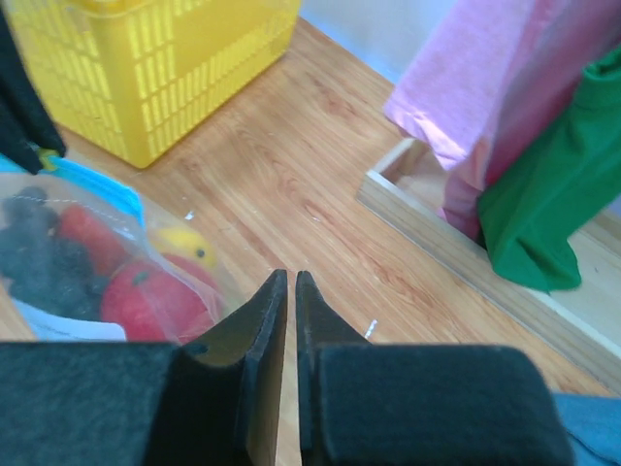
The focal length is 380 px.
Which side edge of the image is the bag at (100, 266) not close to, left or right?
right

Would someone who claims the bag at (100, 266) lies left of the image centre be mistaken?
no

